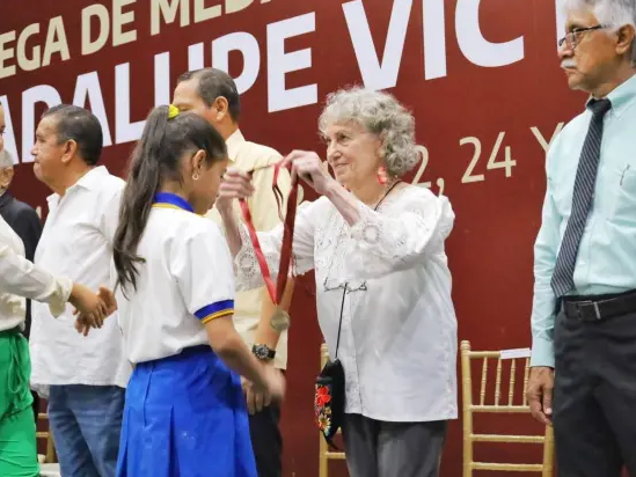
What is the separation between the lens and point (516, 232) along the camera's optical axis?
3808 mm

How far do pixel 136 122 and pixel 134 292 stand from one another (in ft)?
9.63

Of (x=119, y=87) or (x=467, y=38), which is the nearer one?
(x=467, y=38)

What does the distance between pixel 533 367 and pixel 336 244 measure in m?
0.63

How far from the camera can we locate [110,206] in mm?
3394

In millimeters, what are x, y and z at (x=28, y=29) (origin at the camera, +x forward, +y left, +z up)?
(5724, 1675, 1209)

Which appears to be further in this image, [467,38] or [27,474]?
[467,38]

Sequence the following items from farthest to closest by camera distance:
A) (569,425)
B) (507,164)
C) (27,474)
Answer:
(507,164) > (27,474) > (569,425)

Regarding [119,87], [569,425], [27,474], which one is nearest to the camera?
[569,425]

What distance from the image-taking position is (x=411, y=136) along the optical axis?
2815 mm

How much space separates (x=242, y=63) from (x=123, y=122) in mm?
826

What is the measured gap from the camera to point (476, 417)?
3908mm

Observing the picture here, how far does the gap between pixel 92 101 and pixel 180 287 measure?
11.0 ft

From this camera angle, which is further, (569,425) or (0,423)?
(0,423)

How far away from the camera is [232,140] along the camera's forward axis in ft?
11.1

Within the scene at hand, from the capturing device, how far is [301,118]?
4.49m

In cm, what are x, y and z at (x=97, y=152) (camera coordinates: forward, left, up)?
(370, 82, 32)

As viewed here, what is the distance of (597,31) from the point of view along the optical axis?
2.30 meters

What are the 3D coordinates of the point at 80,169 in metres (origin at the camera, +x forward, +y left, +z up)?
(3.64, 0.87, 0.25)

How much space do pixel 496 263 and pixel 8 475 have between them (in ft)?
6.47

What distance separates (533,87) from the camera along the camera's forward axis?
3.75m

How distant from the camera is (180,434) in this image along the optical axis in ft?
7.33

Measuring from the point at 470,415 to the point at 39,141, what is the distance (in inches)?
74.0
